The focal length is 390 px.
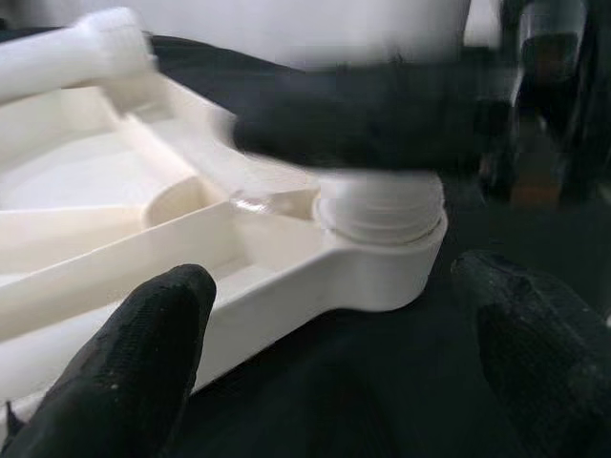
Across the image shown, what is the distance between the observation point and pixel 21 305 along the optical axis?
5.07 inches

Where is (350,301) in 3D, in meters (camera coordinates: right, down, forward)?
(0.017, 0.030, 0.164)

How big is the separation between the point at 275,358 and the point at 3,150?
254 millimetres

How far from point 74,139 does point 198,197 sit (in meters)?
0.188

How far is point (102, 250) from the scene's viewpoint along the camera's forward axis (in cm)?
14.2

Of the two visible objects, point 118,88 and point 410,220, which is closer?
point 410,220

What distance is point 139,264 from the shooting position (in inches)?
6.09

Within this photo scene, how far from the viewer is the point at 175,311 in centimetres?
7.6

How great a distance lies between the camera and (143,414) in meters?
0.060

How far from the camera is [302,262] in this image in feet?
0.449

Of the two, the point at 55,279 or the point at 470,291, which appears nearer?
the point at 470,291

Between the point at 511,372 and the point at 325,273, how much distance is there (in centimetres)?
8.0

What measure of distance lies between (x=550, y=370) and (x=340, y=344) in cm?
9.9

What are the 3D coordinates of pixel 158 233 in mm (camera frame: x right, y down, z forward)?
(-61, 1, 155)

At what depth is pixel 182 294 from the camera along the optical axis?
0.265ft

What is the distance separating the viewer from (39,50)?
289mm

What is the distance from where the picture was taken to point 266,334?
5.69 inches

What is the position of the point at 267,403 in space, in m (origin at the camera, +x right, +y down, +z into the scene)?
(-0.015, 0.059, 0.134)

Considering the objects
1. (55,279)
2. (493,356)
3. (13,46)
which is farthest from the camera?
(13,46)

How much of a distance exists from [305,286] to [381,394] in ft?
0.152

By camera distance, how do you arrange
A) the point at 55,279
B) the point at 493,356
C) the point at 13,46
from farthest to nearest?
1. the point at 13,46
2. the point at 55,279
3. the point at 493,356

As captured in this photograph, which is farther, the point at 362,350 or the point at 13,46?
the point at 13,46

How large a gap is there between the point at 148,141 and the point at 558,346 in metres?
0.251
